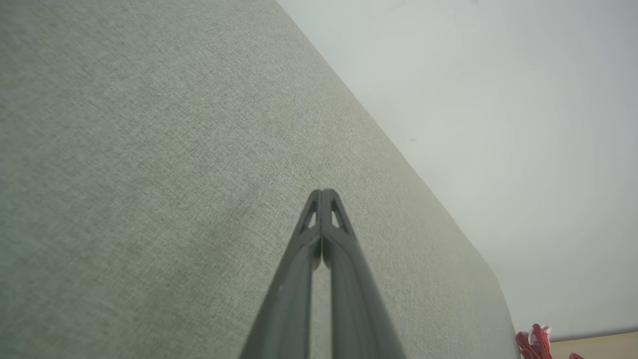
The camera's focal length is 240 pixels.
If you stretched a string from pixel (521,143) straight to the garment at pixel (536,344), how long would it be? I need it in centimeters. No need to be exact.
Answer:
45cm
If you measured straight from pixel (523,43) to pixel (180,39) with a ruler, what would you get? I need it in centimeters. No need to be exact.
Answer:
62cm
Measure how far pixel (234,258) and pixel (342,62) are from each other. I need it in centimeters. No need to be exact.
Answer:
55cm
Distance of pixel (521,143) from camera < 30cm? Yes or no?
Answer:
No
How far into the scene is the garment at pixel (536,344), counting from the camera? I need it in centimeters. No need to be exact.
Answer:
47cm
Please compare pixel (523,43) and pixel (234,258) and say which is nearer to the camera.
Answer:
Pixel (234,258)
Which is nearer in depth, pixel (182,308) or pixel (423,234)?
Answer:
Pixel (182,308)
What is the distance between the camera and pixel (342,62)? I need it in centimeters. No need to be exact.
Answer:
56cm
